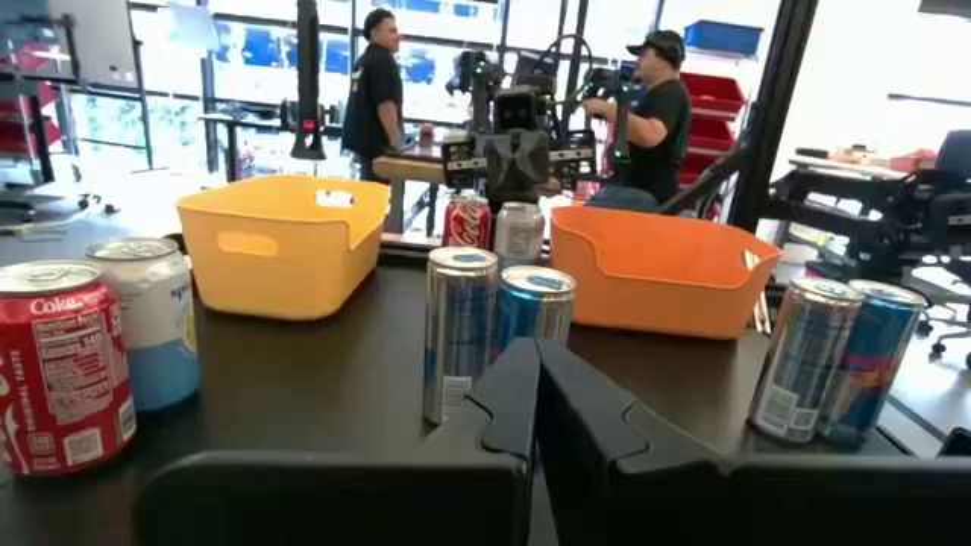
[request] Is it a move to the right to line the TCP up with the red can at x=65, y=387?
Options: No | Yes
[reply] No
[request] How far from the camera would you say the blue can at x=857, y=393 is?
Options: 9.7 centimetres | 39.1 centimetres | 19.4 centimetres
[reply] 39.1 centimetres
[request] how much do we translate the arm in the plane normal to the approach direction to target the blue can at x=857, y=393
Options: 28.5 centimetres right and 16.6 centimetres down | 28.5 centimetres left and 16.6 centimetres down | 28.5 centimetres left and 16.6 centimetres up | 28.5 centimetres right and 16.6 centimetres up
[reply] 28.5 centimetres right and 16.6 centimetres down
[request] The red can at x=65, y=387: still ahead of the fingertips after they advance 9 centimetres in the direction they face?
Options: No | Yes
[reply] Yes
